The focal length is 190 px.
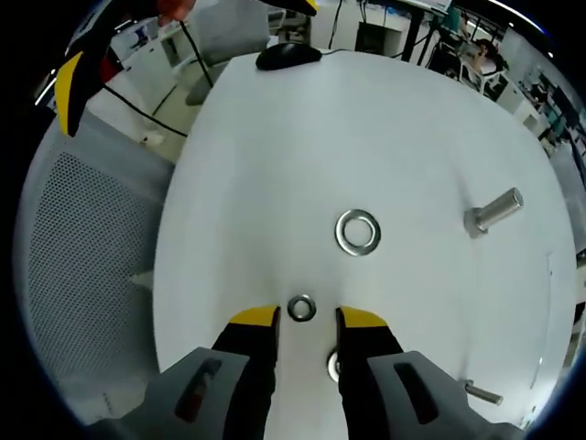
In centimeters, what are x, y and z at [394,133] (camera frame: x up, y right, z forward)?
(9.6, 9.9, 17.2)

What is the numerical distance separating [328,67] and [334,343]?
34.1 centimetres

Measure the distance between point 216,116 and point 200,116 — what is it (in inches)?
1.08

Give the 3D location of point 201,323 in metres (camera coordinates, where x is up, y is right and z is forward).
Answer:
(-0.072, -0.072, 0.116)

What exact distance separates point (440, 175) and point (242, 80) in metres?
0.285

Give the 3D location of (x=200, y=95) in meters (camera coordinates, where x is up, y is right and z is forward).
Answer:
(0.673, -0.526, 0.755)

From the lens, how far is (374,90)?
0.202 meters

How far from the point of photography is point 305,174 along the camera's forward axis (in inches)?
6.08

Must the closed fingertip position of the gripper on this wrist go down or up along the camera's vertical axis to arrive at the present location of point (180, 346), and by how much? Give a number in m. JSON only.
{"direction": "down", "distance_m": 0.034}

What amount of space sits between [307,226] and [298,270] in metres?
0.032

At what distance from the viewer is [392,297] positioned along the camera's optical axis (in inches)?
4.71

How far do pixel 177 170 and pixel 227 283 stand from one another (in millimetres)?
126

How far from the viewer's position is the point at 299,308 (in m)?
0.120

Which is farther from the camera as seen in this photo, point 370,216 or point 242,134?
point 242,134

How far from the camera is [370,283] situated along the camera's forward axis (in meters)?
0.124

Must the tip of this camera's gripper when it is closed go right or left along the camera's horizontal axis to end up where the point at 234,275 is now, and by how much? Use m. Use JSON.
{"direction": "left", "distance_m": 0.050}

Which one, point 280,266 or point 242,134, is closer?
point 280,266

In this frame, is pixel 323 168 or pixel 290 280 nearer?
pixel 290 280

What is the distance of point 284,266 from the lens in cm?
13.0

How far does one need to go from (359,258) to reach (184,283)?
132 mm

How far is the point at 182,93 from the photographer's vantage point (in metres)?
1.418

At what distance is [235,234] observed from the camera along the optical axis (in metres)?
0.139

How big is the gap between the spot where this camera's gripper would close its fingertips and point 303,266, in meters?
0.034

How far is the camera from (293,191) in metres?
0.149

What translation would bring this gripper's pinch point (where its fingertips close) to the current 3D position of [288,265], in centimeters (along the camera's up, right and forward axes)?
(3.4, -1.2, 0.5)
